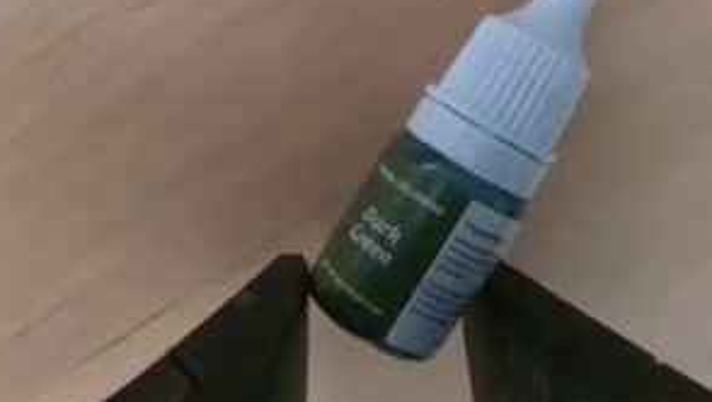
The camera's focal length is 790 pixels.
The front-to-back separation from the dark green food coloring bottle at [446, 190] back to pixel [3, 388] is 3.2 cm.
